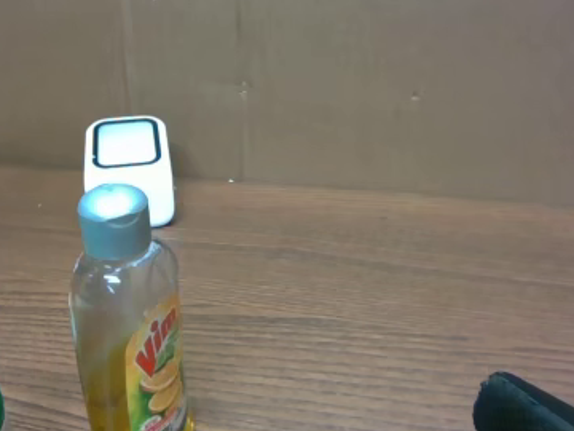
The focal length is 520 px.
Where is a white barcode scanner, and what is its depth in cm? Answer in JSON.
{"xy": [126, 139], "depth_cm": 57.1}
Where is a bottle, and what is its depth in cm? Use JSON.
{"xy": [126, 310], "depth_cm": 23.5}
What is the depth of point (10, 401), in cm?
33.8
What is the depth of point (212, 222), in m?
0.56
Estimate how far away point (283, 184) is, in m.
0.64
